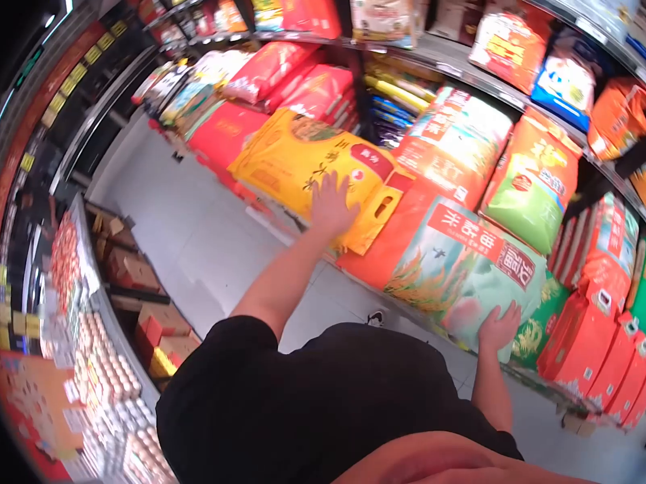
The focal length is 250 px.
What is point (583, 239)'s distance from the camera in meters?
0.665

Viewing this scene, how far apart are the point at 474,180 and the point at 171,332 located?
215.2cm

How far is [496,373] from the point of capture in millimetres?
399

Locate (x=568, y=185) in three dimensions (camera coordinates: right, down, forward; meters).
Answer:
(0.830, -0.203, 0.519)

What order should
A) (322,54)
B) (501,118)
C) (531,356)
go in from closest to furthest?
(531,356) → (501,118) → (322,54)

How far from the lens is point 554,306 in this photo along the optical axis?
657mm

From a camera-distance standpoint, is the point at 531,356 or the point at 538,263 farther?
the point at 531,356

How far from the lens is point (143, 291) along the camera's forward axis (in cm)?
182.7

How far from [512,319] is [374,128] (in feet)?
5.263

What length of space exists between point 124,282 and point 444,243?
2393 mm

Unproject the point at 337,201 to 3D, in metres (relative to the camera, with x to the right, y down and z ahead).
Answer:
(0.036, -0.102, 0.618)

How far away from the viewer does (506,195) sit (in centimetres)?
58.9

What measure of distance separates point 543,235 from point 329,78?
1.368 metres

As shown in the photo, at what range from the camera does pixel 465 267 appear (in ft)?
1.885

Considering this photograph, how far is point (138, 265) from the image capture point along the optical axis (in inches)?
77.29

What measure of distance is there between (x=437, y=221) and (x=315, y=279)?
1242 mm

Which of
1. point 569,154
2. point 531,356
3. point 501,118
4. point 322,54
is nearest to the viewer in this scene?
point 569,154

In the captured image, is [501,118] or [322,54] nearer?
[501,118]

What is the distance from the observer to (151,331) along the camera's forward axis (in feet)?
4.871

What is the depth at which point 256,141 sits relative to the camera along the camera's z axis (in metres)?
0.745

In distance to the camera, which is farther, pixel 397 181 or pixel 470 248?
pixel 397 181

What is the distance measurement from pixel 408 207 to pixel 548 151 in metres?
0.572

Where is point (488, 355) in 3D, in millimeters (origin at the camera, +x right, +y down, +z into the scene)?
(393, 279, 459)
